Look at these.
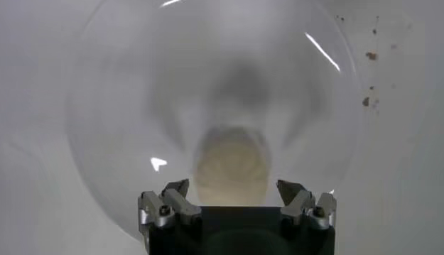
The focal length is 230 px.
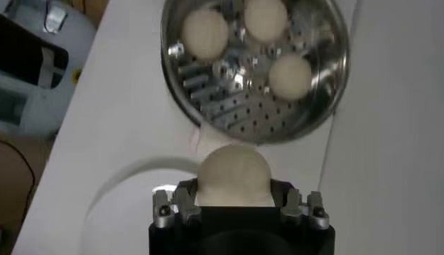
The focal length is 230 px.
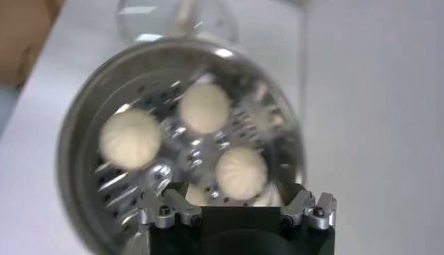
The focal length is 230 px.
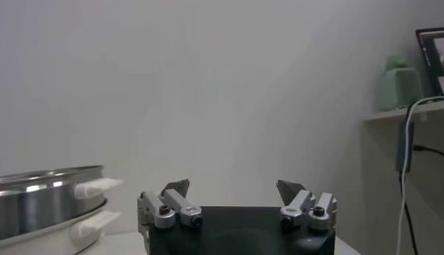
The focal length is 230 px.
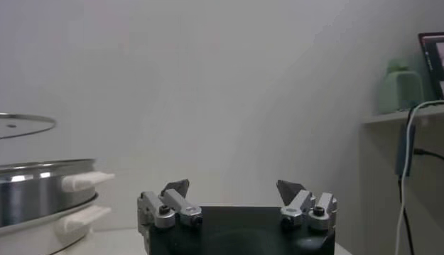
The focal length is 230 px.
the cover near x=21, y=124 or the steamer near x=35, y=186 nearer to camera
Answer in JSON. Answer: {"value": "steamer"}
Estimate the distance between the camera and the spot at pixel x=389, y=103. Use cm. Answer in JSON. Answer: {"value_cm": 75.0}
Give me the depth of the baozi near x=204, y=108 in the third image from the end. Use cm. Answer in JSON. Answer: {"value_cm": 32.7}
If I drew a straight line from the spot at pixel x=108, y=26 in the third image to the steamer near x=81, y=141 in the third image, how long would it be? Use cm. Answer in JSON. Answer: {"value_cm": 35.1}
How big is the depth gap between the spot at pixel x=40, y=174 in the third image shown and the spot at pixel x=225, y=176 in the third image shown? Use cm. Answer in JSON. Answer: {"value_cm": 7.6}
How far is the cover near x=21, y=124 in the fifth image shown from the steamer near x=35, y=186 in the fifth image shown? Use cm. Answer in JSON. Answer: {"value_cm": 52.3}
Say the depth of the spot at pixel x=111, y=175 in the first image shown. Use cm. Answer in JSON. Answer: {"value_cm": 24.3}
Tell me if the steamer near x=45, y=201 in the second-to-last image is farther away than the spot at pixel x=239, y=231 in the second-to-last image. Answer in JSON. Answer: {"value": true}
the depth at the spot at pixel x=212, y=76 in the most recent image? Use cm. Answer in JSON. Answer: {"value_cm": 74.4}
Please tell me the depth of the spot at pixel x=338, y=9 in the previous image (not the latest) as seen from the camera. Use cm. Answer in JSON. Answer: {"value_cm": 81.0}
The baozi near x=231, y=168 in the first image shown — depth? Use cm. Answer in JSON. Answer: {"value_cm": 26.5}
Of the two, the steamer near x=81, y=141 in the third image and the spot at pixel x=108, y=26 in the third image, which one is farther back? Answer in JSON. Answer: {"value": "spot at pixel x=108, y=26 in the third image"}
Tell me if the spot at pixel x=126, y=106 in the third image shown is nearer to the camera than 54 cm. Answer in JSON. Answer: {"value": true}
